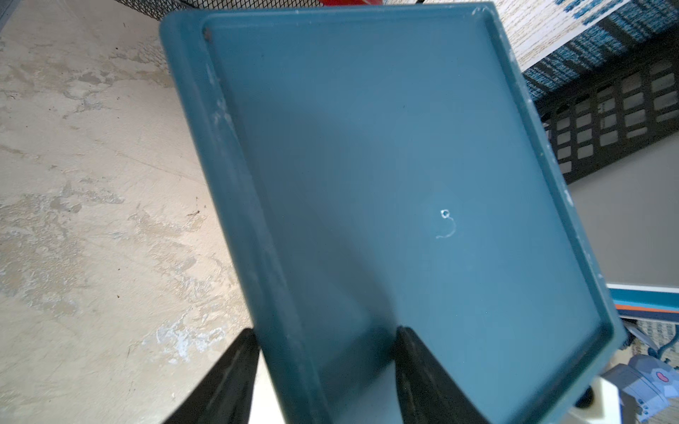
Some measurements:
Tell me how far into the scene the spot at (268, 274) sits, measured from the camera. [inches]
around 2.9 inches
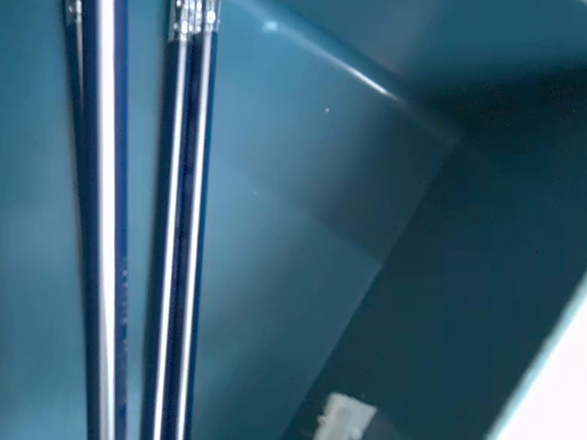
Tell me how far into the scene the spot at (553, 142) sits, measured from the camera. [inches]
around 5.5 inches
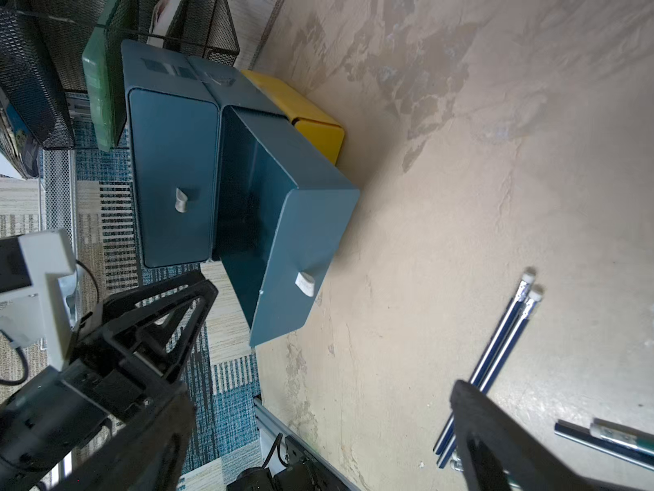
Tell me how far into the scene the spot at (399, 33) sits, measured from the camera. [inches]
around 10.6 inches
